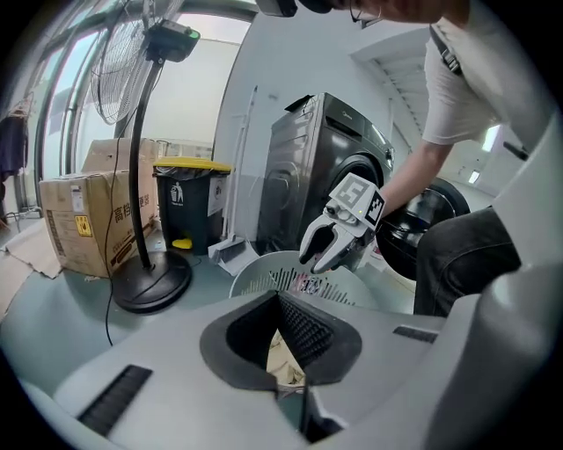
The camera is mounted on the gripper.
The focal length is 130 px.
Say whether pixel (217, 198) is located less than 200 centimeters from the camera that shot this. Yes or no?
yes

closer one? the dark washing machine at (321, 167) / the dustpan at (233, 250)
The dark washing machine is nearer the lens.

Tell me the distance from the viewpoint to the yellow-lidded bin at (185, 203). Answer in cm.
The depth is 60.1 centimeters.

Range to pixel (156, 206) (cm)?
Maybe 81.2 centimeters.

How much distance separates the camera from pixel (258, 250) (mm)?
That's 884 millimeters.

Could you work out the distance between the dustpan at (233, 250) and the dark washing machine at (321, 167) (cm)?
About 63.0 centimeters.

